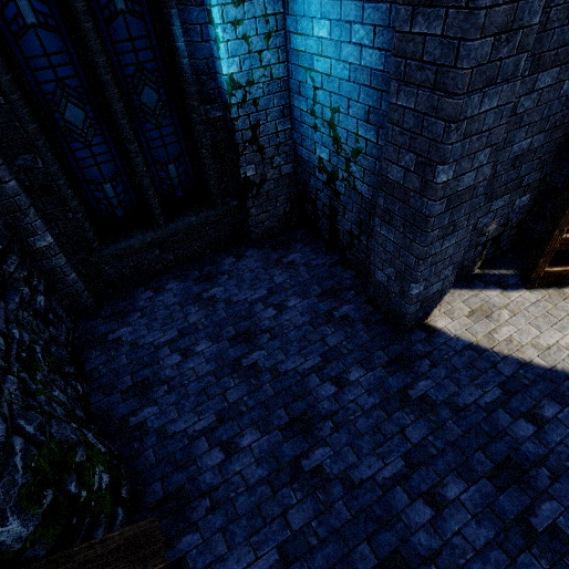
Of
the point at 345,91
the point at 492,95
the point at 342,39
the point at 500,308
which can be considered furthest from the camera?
the point at 500,308

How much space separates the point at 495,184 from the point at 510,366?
2.26 meters

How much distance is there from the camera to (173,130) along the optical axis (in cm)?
528

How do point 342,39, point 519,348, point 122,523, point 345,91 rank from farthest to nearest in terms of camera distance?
point 519,348
point 345,91
point 342,39
point 122,523

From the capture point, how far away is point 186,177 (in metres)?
5.82

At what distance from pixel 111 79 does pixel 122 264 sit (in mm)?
2718

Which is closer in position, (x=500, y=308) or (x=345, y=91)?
(x=345, y=91)

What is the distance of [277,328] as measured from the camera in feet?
16.8

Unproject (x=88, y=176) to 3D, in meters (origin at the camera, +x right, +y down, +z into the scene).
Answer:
(-2.85, -1.57, 5.06)

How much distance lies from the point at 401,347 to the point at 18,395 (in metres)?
4.18

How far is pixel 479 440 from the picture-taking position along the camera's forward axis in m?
3.83

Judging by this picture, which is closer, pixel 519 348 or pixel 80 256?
pixel 519 348

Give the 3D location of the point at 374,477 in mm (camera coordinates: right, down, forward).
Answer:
(913, 1945, 3648)

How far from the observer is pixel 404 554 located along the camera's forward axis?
3201 millimetres

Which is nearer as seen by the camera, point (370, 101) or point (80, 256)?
point (370, 101)

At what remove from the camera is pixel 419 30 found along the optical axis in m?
2.84

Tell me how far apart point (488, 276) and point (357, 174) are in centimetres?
268

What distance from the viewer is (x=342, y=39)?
399cm

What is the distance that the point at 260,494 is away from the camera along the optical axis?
11.9 ft

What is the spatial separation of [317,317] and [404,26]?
354 cm

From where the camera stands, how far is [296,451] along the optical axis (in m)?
3.89

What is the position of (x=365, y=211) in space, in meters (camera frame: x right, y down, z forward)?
(1.15, -1.03, 4.97)

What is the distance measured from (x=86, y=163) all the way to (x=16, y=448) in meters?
3.84
